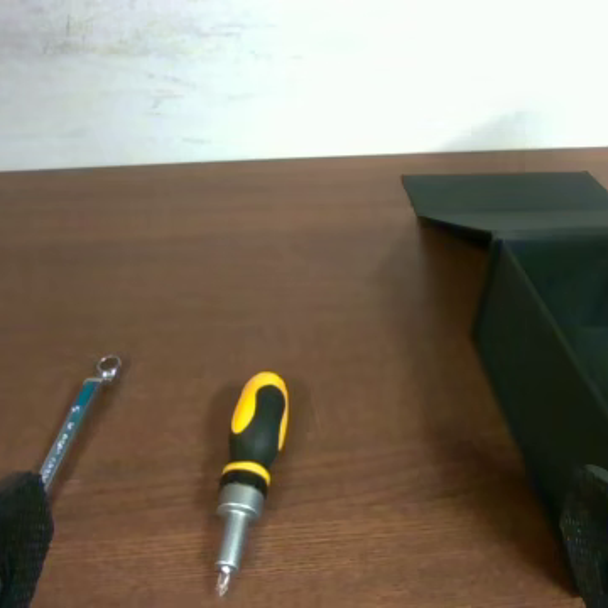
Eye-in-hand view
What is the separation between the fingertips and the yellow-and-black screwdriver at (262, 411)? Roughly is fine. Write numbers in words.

twenty centimetres

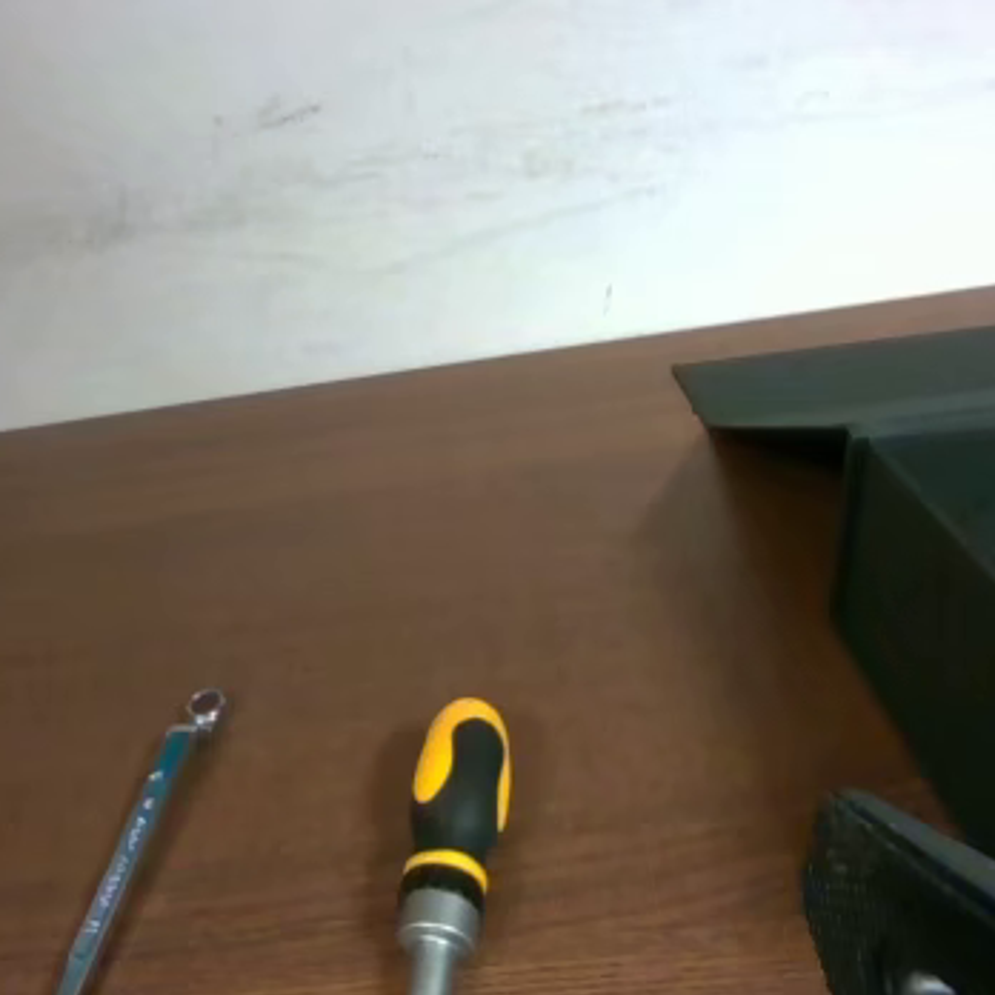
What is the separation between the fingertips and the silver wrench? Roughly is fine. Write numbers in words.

twenty-seven centimetres

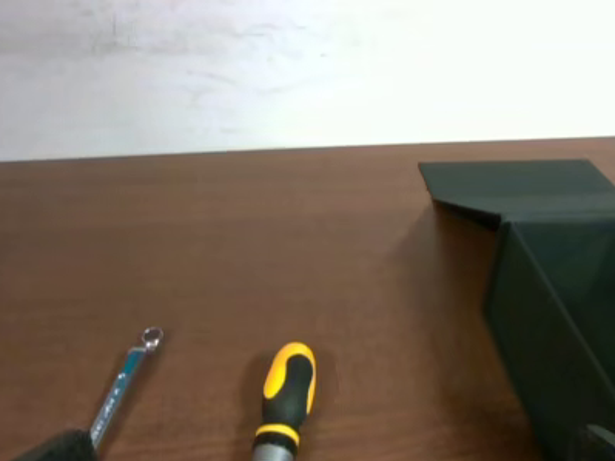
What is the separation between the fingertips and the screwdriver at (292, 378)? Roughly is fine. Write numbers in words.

twenty centimetres

